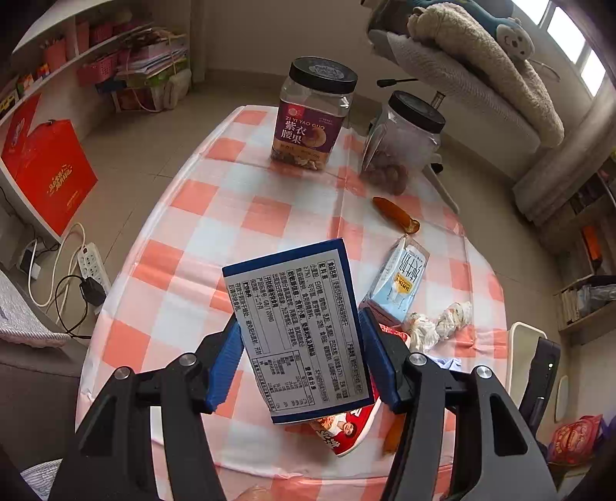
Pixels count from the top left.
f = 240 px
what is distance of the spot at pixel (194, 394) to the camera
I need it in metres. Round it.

approx. 0.06 m

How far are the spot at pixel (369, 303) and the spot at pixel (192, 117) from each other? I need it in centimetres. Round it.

approx. 101 cm

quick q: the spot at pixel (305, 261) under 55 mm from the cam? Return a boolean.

false

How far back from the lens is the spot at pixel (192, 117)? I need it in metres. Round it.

approx. 0.81 m

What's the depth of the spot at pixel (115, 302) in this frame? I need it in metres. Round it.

approx. 0.22 m

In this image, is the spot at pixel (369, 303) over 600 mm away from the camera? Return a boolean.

false

